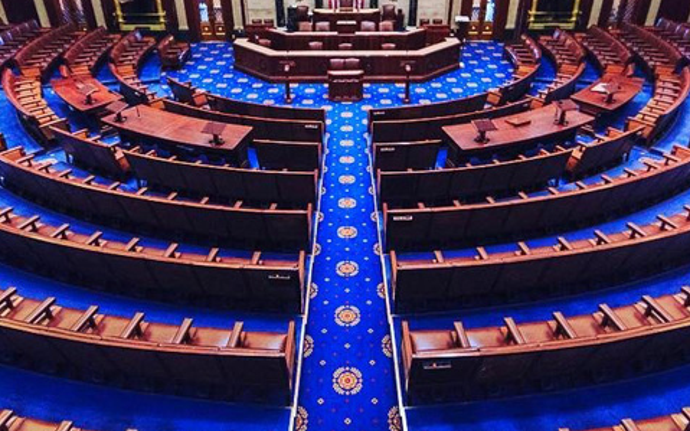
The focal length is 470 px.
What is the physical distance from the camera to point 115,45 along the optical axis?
41.5 ft

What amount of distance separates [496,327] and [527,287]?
96 centimetres

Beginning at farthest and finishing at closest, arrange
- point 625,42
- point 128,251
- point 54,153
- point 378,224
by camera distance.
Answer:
point 625,42, point 54,153, point 378,224, point 128,251

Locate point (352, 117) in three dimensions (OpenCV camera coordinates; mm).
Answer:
(143, -1955, 9444)

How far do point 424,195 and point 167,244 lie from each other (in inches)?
127

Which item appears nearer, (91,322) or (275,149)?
(91,322)

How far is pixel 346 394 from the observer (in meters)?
3.88

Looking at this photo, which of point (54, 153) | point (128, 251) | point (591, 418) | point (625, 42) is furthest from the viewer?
point (625, 42)

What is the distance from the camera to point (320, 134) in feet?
24.4

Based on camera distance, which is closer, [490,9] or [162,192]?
[162,192]

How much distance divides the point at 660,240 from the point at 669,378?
130 cm

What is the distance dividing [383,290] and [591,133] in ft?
17.5

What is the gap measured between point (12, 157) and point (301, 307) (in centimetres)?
526

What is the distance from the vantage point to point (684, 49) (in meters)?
11.4

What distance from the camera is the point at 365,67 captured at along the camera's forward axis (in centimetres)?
1168

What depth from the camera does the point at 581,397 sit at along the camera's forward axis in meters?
3.74

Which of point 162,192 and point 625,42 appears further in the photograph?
point 625,42

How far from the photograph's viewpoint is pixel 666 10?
14.9 metres

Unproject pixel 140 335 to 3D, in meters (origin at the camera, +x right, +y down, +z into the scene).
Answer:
(-1.70, 1.00, 3.86)

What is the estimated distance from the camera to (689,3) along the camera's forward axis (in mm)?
14754

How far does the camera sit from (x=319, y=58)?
11645 millimetres

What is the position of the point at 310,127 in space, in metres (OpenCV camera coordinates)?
(-0.55, -1.38, 7.44)

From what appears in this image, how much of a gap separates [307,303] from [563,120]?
5109 millimetres
